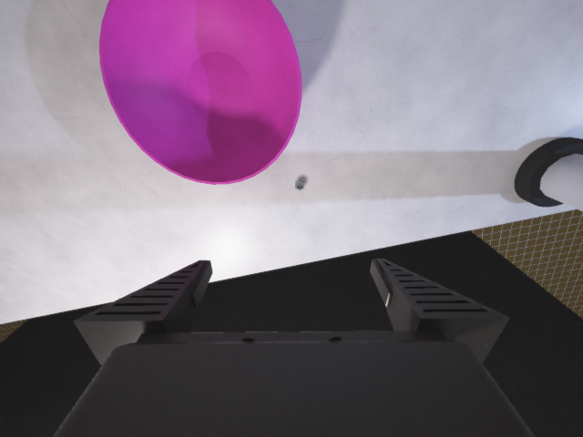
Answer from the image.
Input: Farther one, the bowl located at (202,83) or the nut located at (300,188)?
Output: The nut
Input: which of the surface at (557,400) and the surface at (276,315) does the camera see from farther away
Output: The surface at (276,315)
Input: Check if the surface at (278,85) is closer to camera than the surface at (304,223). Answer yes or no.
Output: Yes
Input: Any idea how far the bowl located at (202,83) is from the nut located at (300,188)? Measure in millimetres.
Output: ~172 mm
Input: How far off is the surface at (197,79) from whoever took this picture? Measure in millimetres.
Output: ~273 mm
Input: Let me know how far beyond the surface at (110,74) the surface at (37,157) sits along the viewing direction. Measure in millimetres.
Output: ~96 mm
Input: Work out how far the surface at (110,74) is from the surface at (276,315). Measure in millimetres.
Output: ~571 mm
